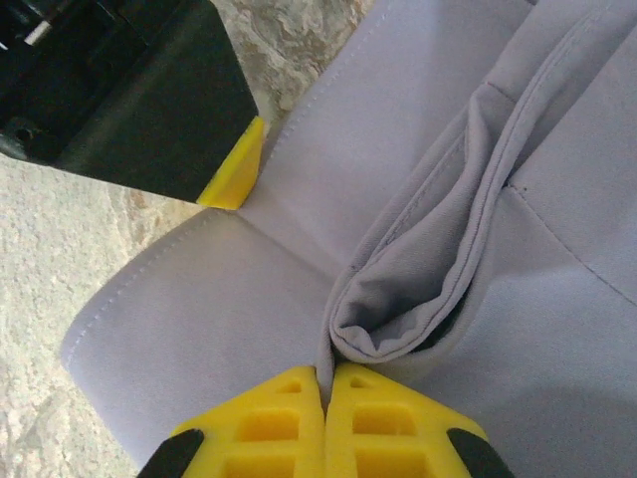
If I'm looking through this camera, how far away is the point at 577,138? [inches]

The camera is 4.5 in from the point at 577,138.

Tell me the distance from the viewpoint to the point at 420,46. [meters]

Roughly 0.147 m.

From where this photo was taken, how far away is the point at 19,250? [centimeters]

The depth is 19.3 cm.

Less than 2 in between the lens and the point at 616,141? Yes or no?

no

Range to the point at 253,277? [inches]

Around 5.5 in.

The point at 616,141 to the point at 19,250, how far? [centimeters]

That's roughly 25.2 cm.

